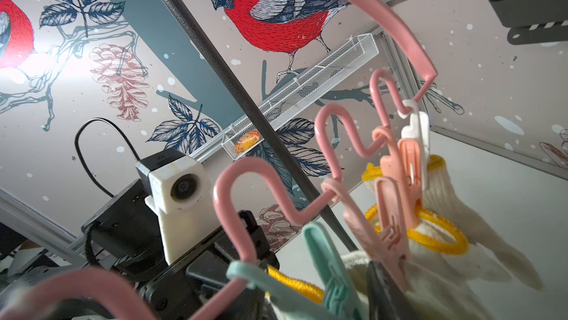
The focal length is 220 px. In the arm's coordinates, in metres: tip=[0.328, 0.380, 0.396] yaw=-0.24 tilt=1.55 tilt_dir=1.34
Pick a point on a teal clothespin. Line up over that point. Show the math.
Teal clothespin: at (335, 318)
Spot straight below the gripper: (326, 282)
Error right in the image ≈ 0.002 m
Error up in the image ≈ -0.011 m
Image right, in the arm's axes = (cos(yaw), sin(yaw)) = (cos(-0.24), sin(-0.24)) = (0.971, -0.238)
Image up, in the arm's axes = (-sin(yaw), cos(yaw)) = (0.238, 0.971)
Move = error right · image right + error up · image up = 0.002 · (0.971, -0.238) + (-0.011) · (0.238, 0.971) = (-0.001, -0.011) m
Target = tip + move = (0.328, 0.380) + (-0.001, -0.011) = (0.327, 0.369) m
Distance to move = √((-0.001)² + (-0.011)²) = 0.011 m
Lined up to begin with (within 0.02 m)? 0.011 < 0.02, so yes
